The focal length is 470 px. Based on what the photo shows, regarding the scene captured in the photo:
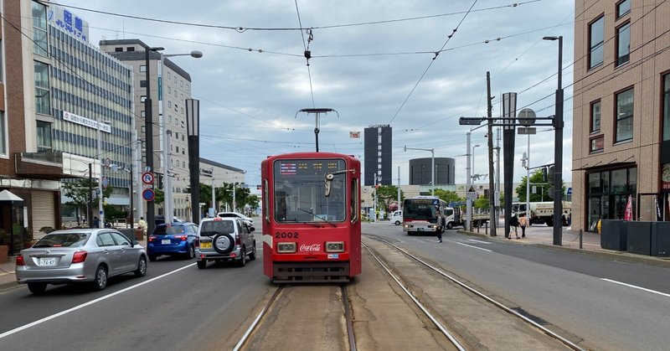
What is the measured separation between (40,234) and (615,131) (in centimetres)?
3216

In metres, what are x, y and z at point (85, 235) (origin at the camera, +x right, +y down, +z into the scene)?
(-6.04, 1.46, 11.39)

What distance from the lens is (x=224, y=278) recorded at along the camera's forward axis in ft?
42.5

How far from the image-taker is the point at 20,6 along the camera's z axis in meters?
21.8

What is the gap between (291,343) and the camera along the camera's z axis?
21.0 feet

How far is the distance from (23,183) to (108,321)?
16227mm

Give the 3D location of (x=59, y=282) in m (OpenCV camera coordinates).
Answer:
(-6.22, 2.42, 10.61)

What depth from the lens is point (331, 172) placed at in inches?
424

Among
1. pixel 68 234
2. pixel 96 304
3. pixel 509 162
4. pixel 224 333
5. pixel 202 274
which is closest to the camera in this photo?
pixel 224 333

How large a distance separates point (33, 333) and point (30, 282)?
400cm

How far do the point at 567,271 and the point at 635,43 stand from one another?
17835mm

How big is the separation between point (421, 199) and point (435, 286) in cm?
2503

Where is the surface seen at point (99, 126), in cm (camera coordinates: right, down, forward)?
(-1583, -332, 3152)

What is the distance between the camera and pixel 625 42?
2658cm

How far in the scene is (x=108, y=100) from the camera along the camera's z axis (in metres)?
79.2

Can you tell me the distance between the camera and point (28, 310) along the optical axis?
9.14m

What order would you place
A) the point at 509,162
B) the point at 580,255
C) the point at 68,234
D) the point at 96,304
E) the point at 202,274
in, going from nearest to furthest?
1. the point at 96,304
2. the point at 68,234
3. the point at 202,274
4. the point at 580,255
5. the point at 509,162

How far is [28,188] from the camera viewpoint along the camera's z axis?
69.3ft

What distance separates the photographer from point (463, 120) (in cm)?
2283

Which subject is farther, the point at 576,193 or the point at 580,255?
the point at 576,193

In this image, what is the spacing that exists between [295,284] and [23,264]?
6110 mm

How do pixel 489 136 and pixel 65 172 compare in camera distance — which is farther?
pixel 489 136

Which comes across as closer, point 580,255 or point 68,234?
point 68,234
